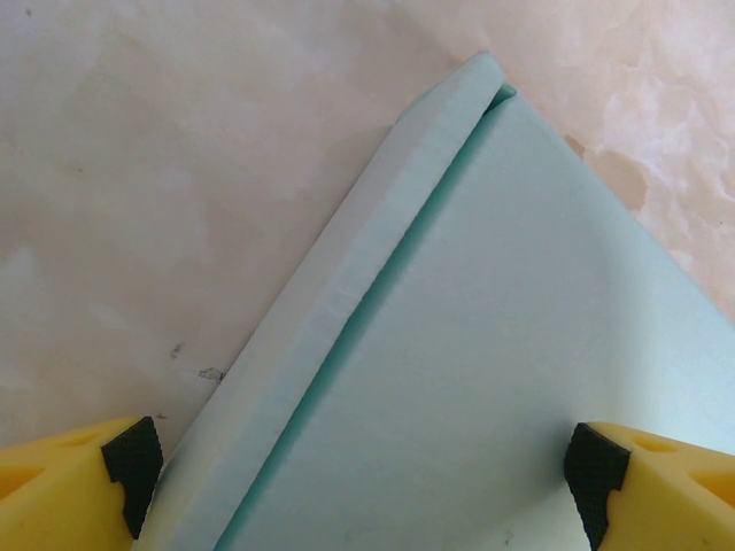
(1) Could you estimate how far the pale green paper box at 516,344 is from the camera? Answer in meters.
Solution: 0.084 m
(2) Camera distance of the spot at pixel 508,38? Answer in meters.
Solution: 0.125 m
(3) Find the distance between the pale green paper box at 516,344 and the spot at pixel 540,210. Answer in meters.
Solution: 0.026 m
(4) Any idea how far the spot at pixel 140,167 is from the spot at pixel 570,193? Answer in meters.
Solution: 0.088 m
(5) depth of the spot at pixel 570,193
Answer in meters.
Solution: 0.088 m
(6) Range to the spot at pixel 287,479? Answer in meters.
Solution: 0.072 m
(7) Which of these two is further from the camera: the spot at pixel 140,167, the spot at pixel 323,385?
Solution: the spot at pixel 140,167
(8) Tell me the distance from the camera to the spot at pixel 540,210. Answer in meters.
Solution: 0.086 m
